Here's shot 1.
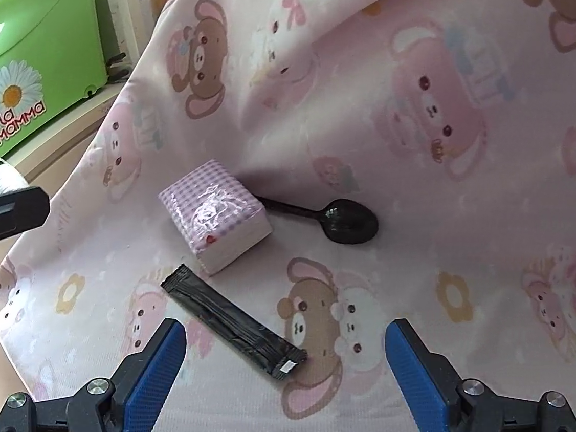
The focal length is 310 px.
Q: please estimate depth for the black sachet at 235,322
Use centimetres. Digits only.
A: 16.9
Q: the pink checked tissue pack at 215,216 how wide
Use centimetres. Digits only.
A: 5.1
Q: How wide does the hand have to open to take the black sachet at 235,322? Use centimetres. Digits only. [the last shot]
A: 2.0
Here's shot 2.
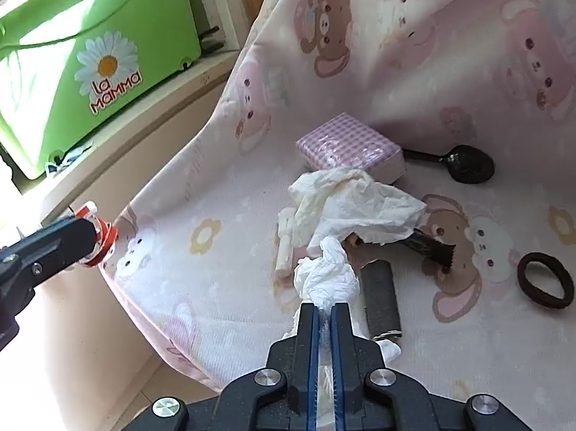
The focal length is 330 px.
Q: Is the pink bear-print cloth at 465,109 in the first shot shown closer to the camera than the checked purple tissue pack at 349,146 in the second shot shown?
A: yep
